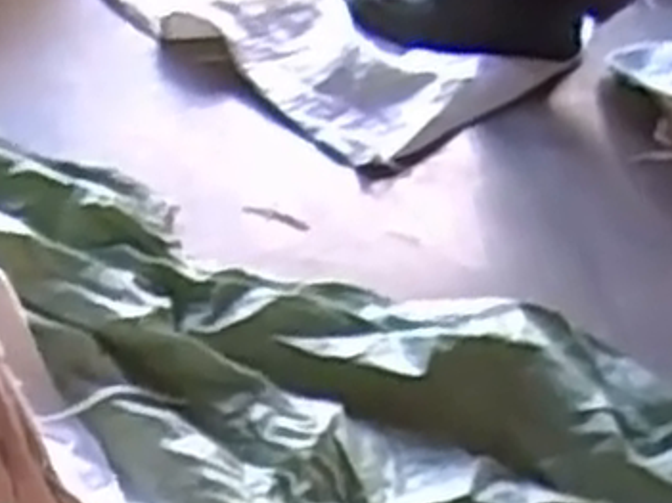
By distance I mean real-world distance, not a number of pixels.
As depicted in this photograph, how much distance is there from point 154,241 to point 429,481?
0.317 m

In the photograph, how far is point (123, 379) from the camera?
110.2 cm

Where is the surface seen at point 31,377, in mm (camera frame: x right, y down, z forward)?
(-245, 103, 1065)

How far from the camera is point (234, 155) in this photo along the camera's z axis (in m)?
1.395

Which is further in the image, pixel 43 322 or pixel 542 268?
pixel 542 268

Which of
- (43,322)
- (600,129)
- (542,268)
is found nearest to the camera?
(43,322)

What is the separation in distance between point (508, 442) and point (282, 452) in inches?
7.42

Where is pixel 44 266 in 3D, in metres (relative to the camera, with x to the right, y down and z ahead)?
(-0.244, 0.014, 1.108)

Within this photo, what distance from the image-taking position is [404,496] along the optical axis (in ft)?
3.564

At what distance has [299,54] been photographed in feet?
4.862

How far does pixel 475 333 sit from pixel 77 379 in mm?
332

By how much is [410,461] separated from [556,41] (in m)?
0.683

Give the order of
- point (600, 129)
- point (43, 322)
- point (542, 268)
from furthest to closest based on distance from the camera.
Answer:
point (600, 129) > point (542, 268) > point (43, 322)

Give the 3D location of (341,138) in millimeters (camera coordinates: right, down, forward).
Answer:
(5, -119, 1427)

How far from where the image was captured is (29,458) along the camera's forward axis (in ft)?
3.086

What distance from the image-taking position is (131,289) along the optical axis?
1131mm

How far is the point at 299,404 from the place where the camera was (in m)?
1.102

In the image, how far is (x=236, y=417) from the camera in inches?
42.64

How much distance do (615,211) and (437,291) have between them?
0.754ft

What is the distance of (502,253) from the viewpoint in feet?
4.489

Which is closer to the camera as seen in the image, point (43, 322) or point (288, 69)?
point (43, 322)

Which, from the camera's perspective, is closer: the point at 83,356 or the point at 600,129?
the point at 83,356

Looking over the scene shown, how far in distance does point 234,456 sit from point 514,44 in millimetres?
743
